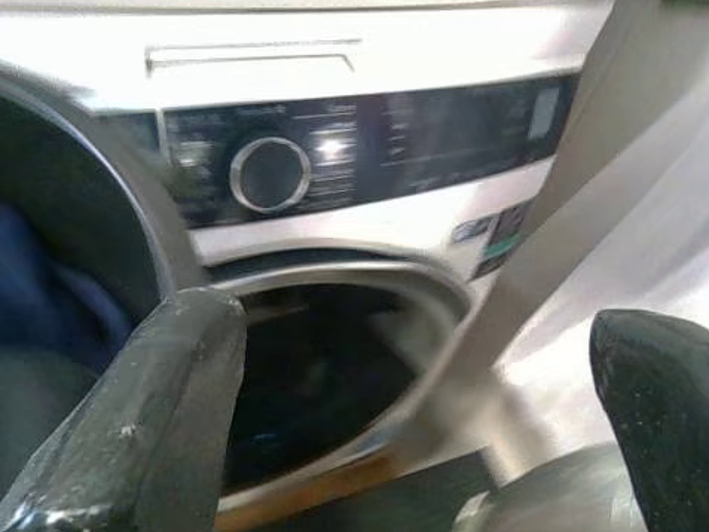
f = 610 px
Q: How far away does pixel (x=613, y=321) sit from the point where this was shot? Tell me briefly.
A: Roughly 3.7 inches from the viewpoint.
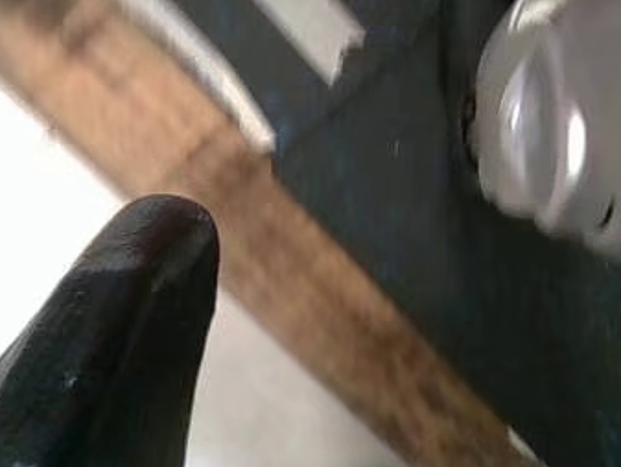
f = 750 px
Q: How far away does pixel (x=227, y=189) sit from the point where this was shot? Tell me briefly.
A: Roughly 26.4 inches from the viewpoint.
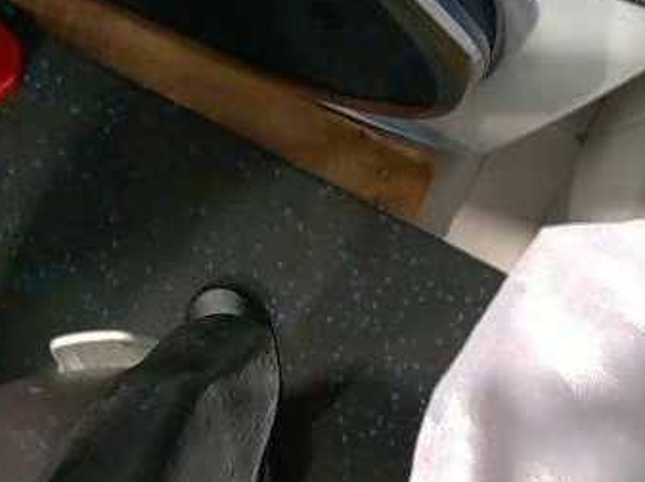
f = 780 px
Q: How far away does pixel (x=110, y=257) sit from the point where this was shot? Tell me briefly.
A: Roughly 24.9 inches from the viewpoint.
